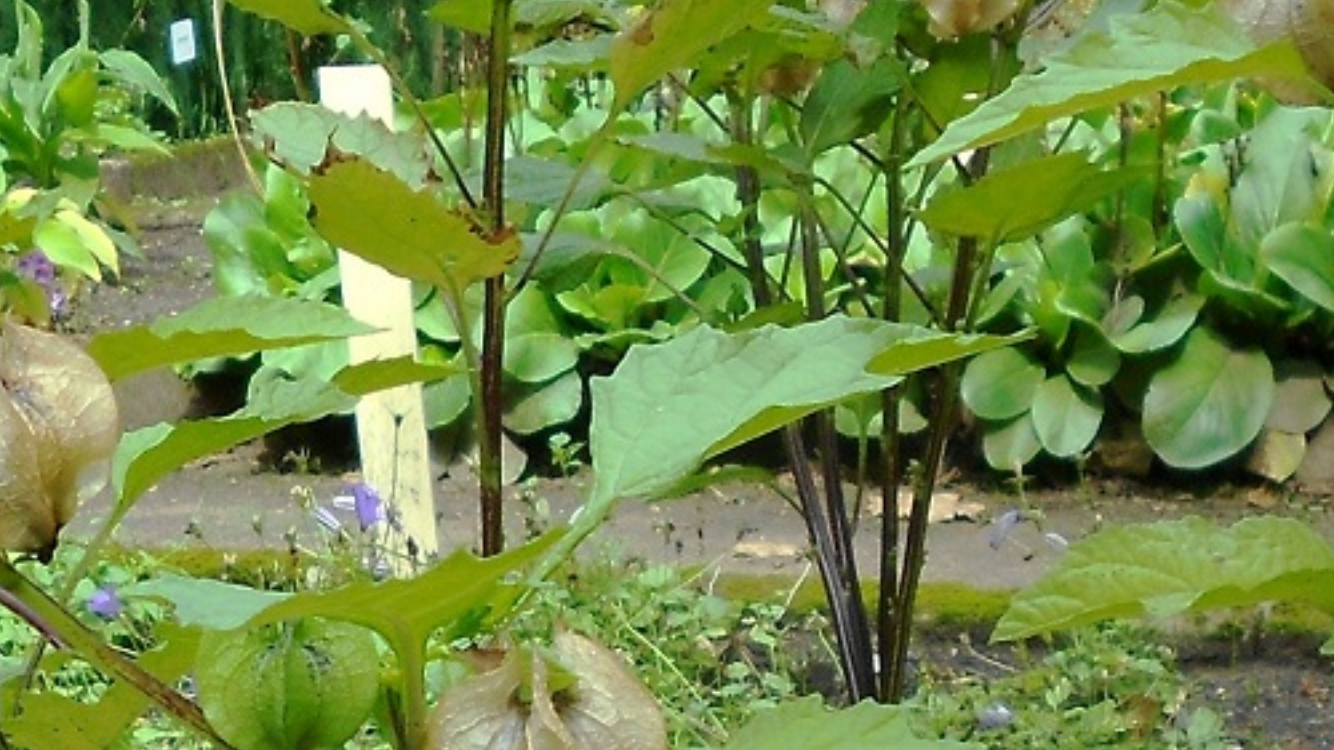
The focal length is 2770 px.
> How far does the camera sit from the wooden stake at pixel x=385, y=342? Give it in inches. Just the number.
50.8
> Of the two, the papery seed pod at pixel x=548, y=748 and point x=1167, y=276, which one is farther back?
point x=1167, y=276
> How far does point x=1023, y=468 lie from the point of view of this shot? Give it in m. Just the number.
1.808
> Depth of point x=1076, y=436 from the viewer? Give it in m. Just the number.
1.776
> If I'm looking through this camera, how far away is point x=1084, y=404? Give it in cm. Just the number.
181.0
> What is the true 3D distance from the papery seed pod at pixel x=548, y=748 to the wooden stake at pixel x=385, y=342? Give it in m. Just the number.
0.862
